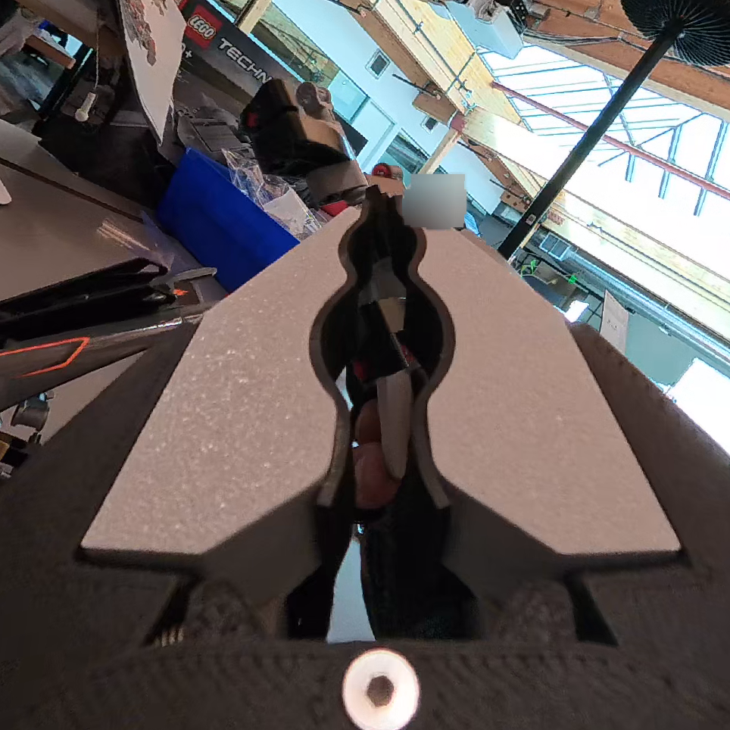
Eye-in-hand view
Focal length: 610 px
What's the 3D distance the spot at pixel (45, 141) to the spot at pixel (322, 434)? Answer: 31.3 in
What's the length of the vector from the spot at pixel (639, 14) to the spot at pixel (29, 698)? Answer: 85.8 in
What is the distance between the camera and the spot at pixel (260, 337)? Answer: 3.7 in
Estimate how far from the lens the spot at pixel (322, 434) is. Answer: 3.1 in
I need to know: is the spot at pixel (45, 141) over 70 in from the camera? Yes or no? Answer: no
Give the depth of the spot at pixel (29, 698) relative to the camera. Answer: 2.3 in
